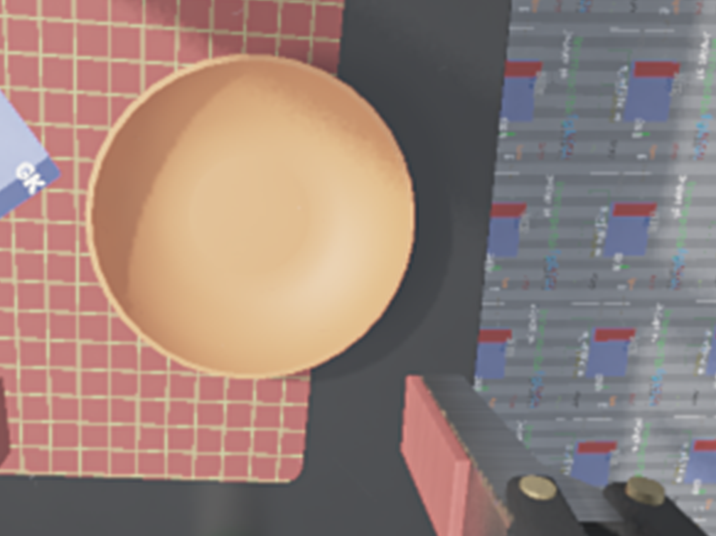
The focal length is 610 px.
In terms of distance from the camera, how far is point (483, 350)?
45.51 inches

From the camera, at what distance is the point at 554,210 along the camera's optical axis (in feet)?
3.658

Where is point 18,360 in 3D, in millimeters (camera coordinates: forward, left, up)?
(375, 222, -61)

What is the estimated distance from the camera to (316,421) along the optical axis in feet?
1.402

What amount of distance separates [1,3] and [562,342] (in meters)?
1.065

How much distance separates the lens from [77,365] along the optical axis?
1.257 ft

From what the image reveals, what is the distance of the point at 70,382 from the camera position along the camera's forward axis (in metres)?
0.385

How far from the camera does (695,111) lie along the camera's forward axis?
1119 mm

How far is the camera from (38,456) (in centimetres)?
39.3

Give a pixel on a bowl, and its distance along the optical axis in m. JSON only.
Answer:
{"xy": [249, 217], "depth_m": 0.378}

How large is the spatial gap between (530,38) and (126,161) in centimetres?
86.0

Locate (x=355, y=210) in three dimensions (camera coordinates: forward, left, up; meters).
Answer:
(0.382, 0.002, 0.035)

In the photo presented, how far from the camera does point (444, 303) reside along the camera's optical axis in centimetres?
42.3
